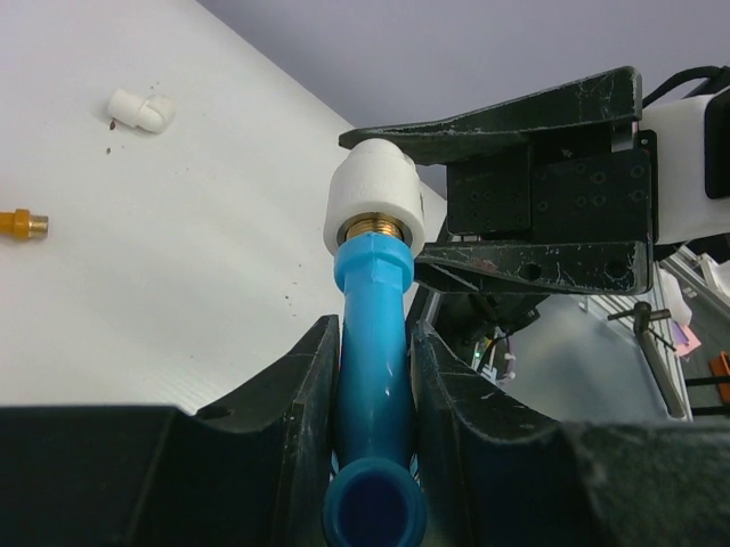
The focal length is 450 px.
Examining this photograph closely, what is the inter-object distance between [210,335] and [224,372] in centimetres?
3.9

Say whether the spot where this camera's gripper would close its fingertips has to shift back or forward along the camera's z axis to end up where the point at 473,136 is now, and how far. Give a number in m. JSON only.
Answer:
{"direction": "forward", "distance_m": 0.041}

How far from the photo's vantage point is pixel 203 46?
66.3 centimetres

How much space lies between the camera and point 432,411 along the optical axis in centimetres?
8.6

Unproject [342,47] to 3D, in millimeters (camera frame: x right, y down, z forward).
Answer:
(-47, -381, 744)

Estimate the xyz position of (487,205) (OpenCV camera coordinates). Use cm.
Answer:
(6.0, -3.5, 22.9)

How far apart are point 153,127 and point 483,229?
44.5cm

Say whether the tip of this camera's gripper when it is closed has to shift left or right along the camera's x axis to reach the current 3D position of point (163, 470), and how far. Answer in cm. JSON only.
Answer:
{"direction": "left", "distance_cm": 1.9}

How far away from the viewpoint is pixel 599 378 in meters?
0.760

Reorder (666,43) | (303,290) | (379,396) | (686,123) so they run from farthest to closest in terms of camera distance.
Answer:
(666,43) > (303,290) > (686,123) > (379,396)

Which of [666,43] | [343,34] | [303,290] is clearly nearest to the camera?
[303,290]

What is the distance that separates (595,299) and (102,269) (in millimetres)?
847

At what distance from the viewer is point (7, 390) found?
1.078 feet

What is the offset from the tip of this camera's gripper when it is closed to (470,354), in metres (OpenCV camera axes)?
(0.133, 0.090, 0.451)

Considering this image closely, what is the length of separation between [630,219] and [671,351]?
91.2 centimetres

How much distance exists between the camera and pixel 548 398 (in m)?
0.658

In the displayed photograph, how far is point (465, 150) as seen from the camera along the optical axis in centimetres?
21.0

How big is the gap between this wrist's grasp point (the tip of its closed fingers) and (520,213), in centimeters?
10.9

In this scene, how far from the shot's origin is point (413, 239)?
16.6 centimetres

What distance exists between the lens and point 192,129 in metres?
0.563

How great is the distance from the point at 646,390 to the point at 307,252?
69.3cm

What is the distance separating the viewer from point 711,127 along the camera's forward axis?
0.170m

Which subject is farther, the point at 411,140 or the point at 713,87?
the point at 713,87

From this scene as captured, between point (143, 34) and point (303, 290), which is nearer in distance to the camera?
point (303, 290)

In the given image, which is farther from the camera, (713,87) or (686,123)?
(713,87)

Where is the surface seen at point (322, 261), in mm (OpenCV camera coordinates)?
(-62, -16, 565)

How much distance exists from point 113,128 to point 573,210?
506mm
